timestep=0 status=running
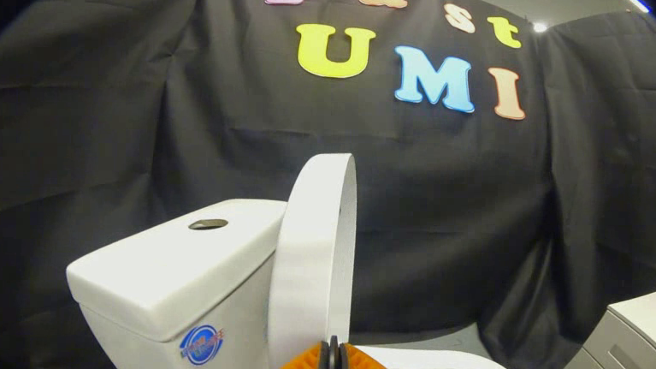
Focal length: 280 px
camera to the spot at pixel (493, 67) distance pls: 107.1 cm
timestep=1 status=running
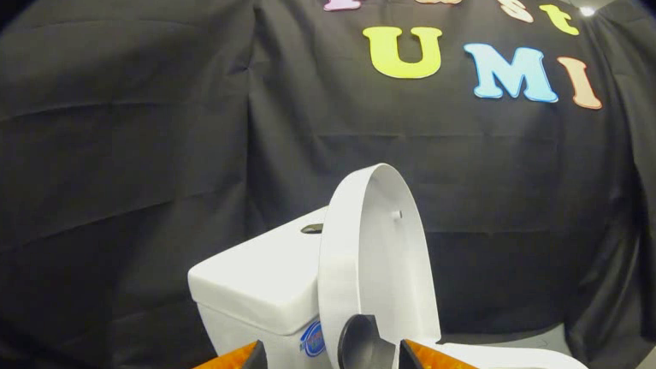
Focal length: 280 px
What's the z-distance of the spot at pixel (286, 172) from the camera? 108.6 cm
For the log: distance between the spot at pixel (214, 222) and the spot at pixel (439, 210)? 82.6 cm
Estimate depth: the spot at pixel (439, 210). 94.6 cm
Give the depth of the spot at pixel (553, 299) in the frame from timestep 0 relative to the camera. 81.2 cm
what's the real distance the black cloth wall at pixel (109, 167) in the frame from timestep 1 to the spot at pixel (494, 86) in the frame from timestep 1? 138.0 cm
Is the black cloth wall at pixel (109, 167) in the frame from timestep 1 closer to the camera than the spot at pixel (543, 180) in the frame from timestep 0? Yes
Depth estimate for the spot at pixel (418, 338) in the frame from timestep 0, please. 97.1 cm
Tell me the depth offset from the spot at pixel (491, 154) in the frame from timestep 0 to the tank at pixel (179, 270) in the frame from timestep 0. -85.6 cm
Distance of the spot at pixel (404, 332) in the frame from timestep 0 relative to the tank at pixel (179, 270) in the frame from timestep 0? 115.9 cm
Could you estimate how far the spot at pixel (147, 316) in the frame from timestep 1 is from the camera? 69.3 cm
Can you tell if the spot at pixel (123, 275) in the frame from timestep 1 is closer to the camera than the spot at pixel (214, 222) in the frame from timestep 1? Yes
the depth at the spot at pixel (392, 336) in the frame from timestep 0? 99.4 cm
